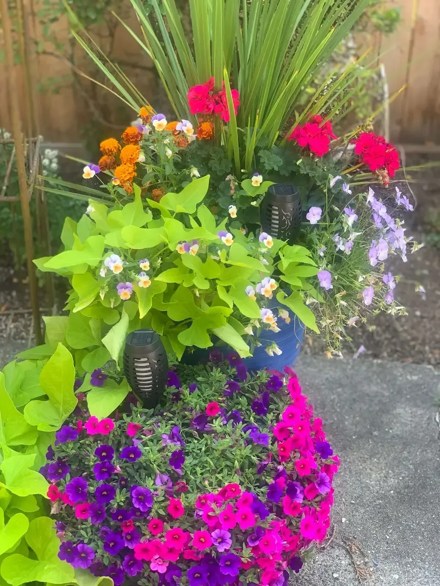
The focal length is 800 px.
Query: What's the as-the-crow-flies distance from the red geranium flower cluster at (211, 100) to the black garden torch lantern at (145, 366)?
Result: ~539 mm
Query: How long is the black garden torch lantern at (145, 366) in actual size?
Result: ~136 mm
